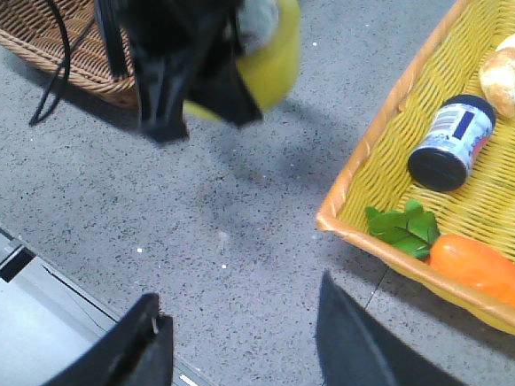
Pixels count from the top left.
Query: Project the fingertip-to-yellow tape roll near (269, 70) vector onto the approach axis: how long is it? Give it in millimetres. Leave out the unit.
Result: 209
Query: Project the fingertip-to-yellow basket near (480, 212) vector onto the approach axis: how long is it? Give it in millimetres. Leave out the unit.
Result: 239
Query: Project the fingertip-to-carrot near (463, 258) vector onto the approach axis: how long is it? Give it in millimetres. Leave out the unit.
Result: 166
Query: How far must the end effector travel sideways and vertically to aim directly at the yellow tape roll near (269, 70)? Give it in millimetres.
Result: 20 right, 51 up
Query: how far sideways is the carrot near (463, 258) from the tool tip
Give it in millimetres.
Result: 150 right
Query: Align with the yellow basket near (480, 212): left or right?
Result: right
